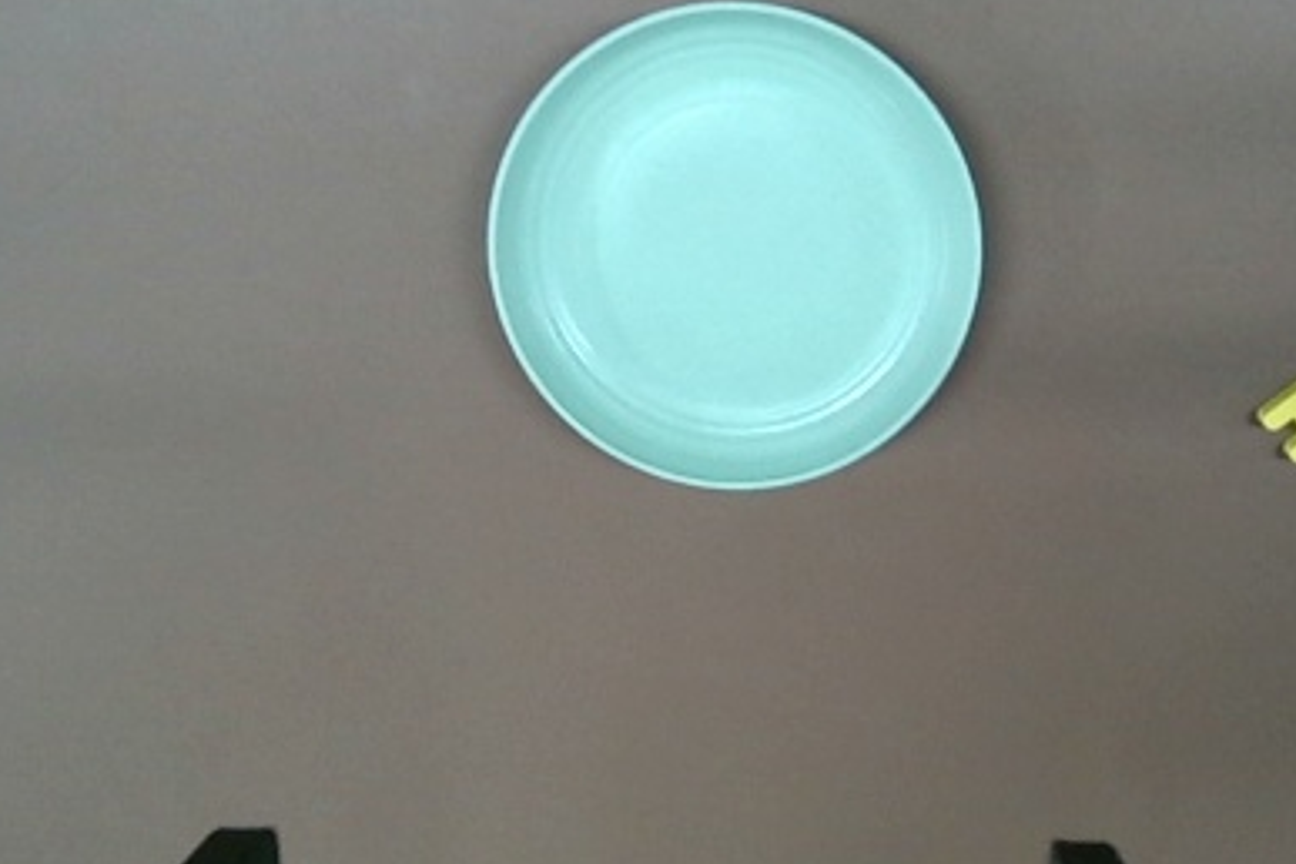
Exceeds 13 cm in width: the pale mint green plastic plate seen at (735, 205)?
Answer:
yes
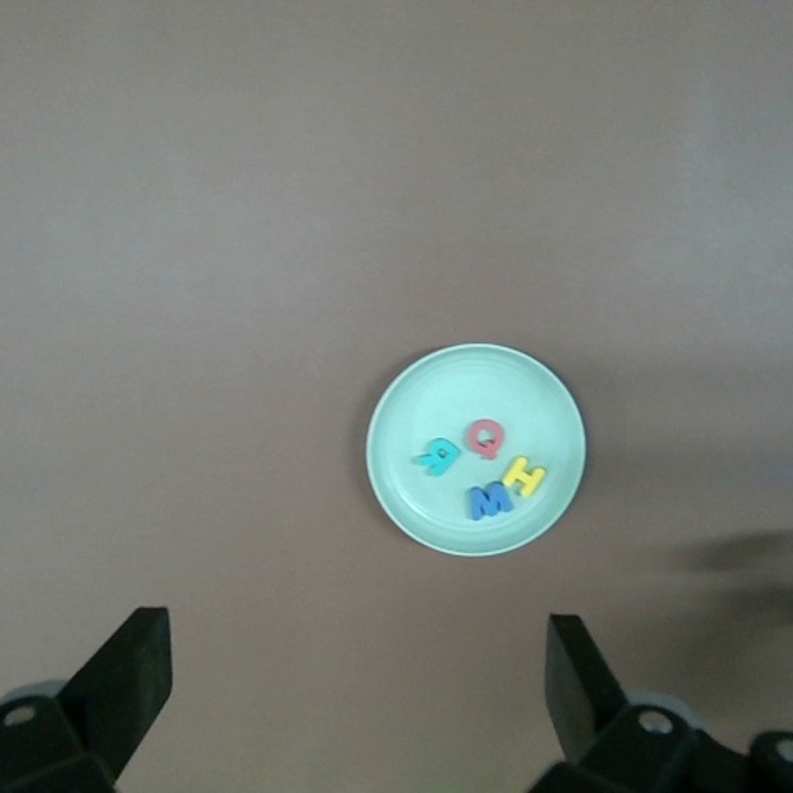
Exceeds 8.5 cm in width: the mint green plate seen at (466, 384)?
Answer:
yes
